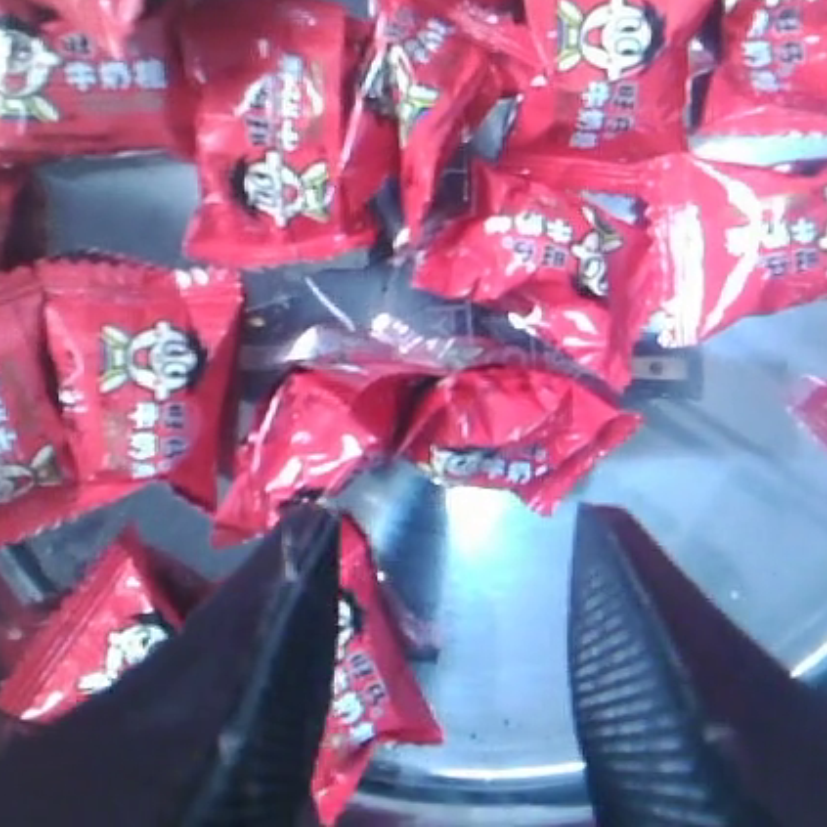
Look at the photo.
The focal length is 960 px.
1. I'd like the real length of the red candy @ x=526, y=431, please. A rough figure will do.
3 centimetres.
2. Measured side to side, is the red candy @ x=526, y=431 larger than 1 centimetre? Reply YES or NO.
YES.
